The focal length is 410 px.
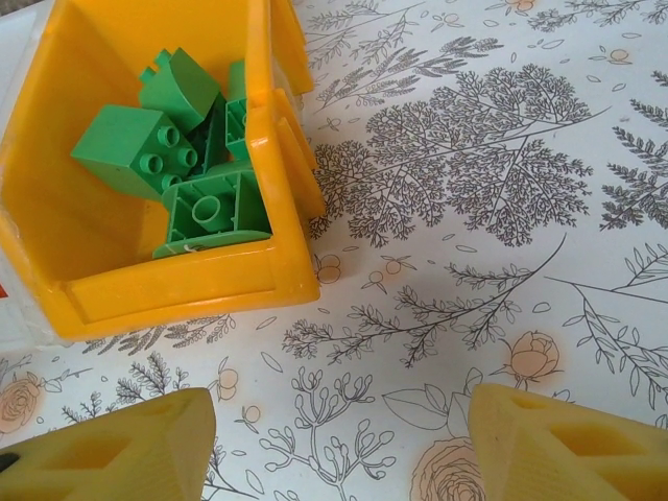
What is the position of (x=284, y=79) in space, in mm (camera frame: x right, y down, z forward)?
(-25, -81, 194)

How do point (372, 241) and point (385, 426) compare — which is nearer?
point (385, 426)

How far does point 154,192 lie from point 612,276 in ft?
0.667

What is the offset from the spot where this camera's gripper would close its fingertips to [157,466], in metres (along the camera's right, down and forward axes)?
(-0.031, 0.000, -0.027)

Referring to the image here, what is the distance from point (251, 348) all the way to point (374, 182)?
0.102 meters

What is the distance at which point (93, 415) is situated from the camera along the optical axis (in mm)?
194

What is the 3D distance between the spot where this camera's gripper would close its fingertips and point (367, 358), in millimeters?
81

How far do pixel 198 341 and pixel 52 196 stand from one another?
0.300 feet

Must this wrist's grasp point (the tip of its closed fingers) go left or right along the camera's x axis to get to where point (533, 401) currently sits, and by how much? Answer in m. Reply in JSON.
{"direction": "right", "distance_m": 0.038}

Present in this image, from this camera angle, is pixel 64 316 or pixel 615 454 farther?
pixel 64 316

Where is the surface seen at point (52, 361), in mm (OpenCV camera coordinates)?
(-151, 59, 214)

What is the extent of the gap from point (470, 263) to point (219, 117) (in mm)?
157

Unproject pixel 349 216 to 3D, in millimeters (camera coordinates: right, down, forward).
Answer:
(6, -17, 205)

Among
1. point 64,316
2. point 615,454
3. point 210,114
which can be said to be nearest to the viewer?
point 615,454

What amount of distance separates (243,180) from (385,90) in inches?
4.33

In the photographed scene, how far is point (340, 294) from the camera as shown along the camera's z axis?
188mm

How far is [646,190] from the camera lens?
0.172 m

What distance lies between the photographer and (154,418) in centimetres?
7.5

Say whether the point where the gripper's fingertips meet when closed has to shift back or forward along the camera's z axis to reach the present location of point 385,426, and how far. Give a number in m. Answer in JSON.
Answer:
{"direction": "forward", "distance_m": 0.066}

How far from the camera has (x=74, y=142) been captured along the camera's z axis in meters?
0.195

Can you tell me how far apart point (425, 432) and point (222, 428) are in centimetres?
8.6

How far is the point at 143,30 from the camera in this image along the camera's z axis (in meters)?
0.225

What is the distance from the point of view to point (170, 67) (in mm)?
200

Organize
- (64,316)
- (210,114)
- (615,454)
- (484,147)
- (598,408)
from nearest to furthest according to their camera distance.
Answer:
1. (615,454)
2. (598,408)
3. (64,316)
4. (484,147)
5. (210,114)

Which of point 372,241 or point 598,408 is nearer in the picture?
point 598,408

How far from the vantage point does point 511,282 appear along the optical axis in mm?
171

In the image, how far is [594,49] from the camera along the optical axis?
0.688 feet
